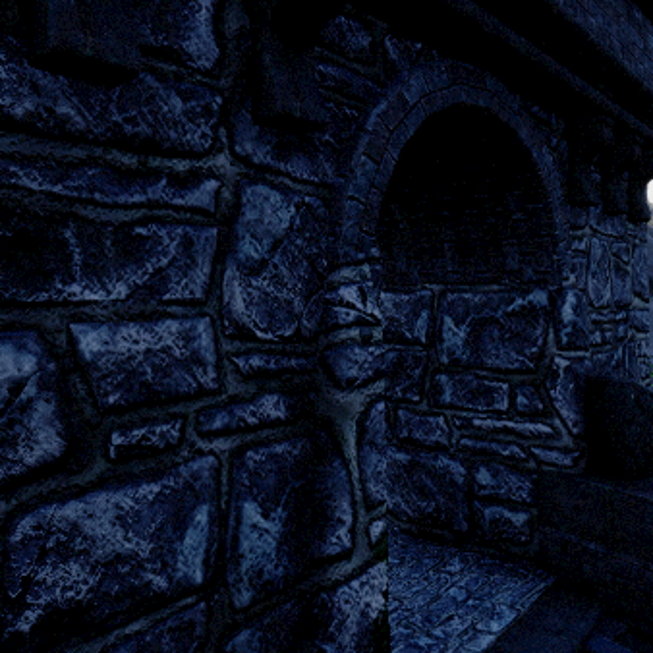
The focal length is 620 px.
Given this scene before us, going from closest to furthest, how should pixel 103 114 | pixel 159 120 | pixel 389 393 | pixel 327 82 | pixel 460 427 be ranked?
pixel 103 114 → pixel 159 120 → pixel 327 82 → pixel 460 427 → pixel 389 393

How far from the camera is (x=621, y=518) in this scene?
5143mm

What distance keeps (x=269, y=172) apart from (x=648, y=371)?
22.5 feet

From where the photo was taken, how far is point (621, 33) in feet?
18.3

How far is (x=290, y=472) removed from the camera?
325 cm

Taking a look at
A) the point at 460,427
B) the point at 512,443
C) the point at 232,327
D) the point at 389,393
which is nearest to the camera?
the point at 232,327

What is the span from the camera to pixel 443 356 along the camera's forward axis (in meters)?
6.56

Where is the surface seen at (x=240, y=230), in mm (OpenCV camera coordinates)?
(-388, -459, 2972)

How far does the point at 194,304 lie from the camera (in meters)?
2.80

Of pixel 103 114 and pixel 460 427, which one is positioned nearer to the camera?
pixel 103 114

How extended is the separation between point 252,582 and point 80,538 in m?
0.93

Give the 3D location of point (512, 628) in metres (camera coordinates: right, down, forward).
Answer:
(1.54, 2.45, 5.03)

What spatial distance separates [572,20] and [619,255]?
3353mm

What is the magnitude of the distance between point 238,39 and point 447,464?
4.96 m

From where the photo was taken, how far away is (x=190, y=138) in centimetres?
276

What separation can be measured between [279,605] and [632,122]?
5.73m

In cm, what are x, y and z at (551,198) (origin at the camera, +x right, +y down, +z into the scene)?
(207, -118, 536)

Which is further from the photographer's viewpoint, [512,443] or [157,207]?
[512,443]

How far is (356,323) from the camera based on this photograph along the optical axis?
3.30 m

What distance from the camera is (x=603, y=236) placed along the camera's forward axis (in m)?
6.63

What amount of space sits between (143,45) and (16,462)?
5.49ft

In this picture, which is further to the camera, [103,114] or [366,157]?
[366,157]

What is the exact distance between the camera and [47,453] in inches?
94.1
